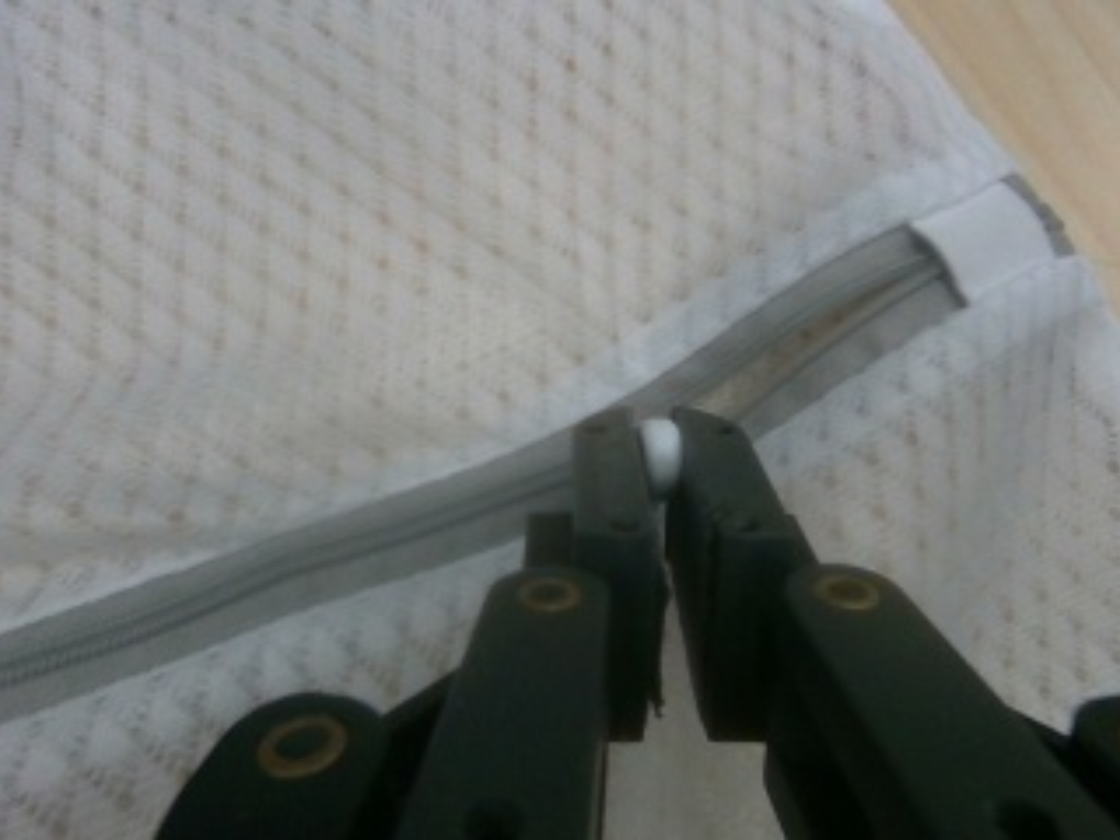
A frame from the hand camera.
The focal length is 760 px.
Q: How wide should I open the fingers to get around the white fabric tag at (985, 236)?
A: 0.018 meters
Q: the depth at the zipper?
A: 0.113 meters
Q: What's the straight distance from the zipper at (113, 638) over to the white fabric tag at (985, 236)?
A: 0.155 meters
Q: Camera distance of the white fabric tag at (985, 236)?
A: 0.131 meters
